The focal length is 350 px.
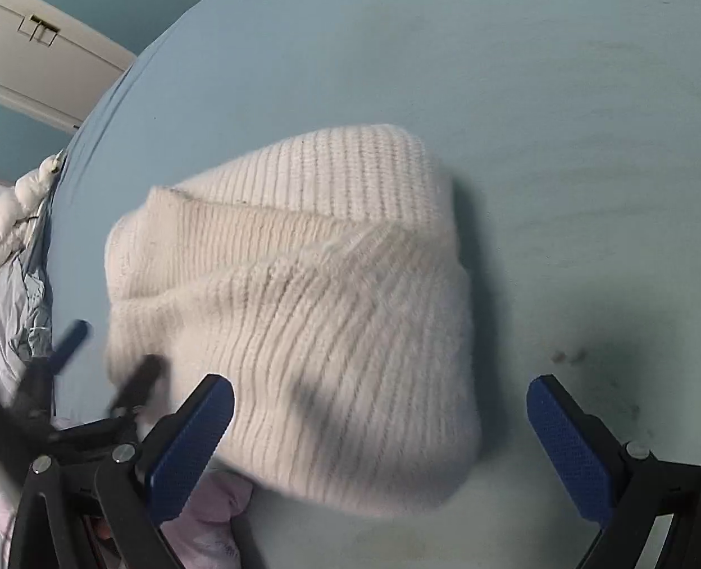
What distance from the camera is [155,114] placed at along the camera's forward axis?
1.297 feet

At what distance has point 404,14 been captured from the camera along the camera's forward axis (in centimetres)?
21.8

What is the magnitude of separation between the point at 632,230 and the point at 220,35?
1.648 ft

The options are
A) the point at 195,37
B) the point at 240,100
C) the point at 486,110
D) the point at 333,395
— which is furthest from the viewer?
the point at 195,37

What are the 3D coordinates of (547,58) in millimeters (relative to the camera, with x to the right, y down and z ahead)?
(131, -156, 168)

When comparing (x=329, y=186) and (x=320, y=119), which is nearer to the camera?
(x=329, y=186)

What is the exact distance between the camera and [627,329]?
0.141 metres

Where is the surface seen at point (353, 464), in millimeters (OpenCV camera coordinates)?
(0, 72, 125)

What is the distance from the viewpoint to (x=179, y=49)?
413 mm

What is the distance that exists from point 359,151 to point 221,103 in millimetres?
240

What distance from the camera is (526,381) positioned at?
0.165 m

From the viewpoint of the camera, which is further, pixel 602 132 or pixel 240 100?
pixel 240 100

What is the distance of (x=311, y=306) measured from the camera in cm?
13.1

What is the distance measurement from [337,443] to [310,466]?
0.016 meters

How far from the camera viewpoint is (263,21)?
1.000 ft

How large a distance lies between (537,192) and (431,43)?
0.468 ft

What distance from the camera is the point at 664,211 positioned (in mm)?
132

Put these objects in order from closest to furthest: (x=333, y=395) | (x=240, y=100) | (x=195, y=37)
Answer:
(x=333, y=395)
(x=240, y=100)
(x=195, y=37)

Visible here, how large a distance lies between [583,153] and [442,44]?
0.432ft

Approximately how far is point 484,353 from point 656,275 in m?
0.113

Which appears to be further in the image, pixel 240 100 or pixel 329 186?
pixel 240 100

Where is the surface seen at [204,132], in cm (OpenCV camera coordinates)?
(-15.6, -15.8, 31.3)

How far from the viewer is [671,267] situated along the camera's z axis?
129 mm
